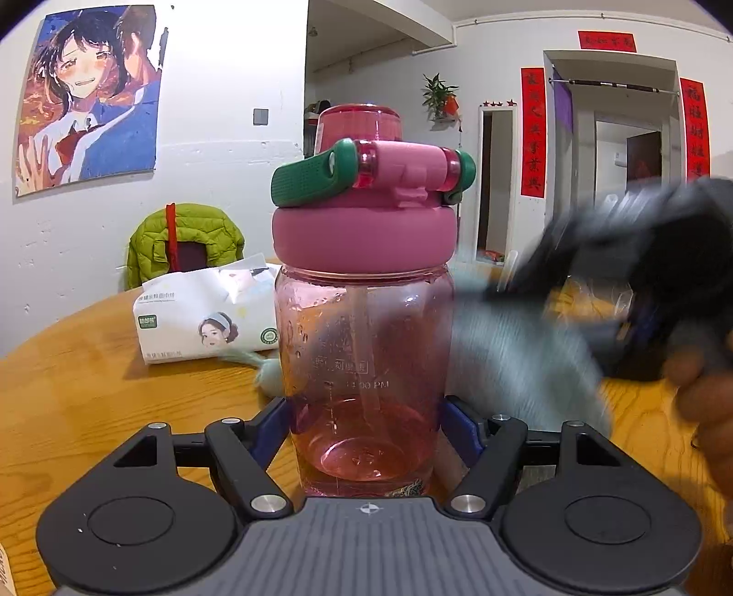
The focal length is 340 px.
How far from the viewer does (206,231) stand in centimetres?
127.5

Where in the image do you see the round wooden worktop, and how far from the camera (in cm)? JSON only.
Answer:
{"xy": [82, 390], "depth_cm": 24.2}

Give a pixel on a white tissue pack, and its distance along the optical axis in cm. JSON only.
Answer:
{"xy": [206, 316], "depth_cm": 30.0}

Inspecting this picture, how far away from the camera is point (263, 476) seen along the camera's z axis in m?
0.070

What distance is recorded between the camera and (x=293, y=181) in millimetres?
91

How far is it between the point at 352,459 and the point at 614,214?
13.6 cm

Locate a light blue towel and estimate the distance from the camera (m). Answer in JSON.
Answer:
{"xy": [517, 348], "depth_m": 0.133}

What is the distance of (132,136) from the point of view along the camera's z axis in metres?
1.029

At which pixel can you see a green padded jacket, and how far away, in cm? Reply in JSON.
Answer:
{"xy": [183, 239], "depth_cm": 120.9}

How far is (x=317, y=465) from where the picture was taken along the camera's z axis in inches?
4.91

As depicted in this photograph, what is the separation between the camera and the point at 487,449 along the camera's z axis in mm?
81

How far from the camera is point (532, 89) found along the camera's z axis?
2.014 meters

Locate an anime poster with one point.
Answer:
[92,96]

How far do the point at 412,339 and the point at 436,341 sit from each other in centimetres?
1.0

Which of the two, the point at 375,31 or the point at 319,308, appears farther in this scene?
the point at 375,31

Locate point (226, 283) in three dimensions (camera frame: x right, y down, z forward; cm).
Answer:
(-14.3, -3.9, 31.6)

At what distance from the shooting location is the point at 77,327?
0.380m

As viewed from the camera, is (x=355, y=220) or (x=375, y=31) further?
(x=375, y=31)

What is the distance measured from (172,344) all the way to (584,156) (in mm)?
3963

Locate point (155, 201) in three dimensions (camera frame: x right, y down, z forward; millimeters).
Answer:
(-951, -535, 1220)

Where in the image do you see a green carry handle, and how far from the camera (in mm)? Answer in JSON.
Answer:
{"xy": [311, 176], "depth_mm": 87}

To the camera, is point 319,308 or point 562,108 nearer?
point 319,308

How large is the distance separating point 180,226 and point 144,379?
3.866 feet
